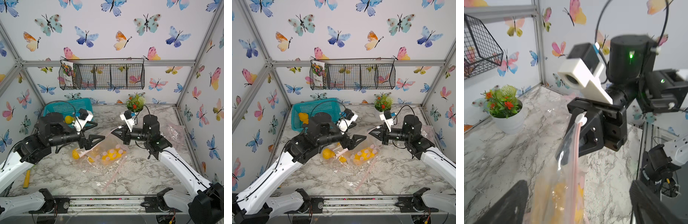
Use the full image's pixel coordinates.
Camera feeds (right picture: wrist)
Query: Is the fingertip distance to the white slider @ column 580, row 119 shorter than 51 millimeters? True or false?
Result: False.
